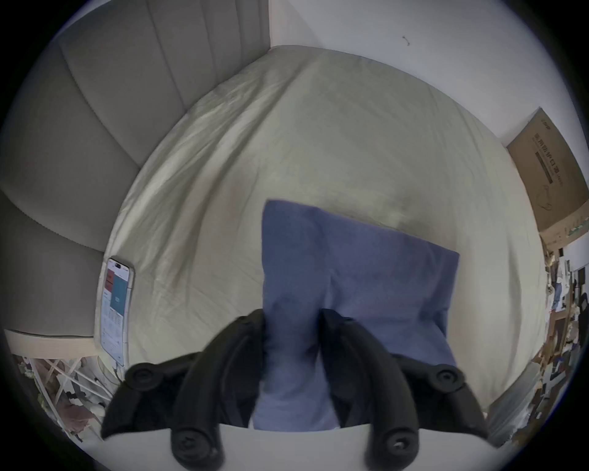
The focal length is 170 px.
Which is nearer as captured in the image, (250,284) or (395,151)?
(250,284)

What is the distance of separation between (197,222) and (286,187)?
0.389 feet

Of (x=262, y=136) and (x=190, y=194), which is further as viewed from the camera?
(x=262, y=136)

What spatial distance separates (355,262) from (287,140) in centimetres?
19.6

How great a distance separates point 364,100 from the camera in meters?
0.288

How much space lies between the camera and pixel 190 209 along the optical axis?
19.7 centimetres

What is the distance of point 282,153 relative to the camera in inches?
8.89

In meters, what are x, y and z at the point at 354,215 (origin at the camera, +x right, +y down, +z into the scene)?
(0.071, -0.025, 0.199)

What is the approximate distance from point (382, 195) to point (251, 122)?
23.9cm

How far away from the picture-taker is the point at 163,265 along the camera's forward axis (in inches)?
6.87

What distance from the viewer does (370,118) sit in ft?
0.867

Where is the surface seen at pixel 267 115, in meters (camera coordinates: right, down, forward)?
(-0.049, -0.212, 0.256)

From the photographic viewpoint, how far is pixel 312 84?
30.3 cm

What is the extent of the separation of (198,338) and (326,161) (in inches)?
10.68

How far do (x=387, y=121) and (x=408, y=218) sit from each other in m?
0.218

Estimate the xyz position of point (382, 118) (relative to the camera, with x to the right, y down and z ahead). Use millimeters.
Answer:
(175, -237, 269)

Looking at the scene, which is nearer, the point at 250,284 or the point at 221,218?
the point at 250,284

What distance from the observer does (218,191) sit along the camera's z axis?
20.5cm

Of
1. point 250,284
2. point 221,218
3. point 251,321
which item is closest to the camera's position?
point 251,321

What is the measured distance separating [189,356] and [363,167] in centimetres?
26.8

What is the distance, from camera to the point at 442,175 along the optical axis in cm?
23.0

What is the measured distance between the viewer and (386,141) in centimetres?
24.4

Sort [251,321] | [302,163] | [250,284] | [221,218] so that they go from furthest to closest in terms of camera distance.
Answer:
[302,163] > [221,218] > [250,284] > [251,321]
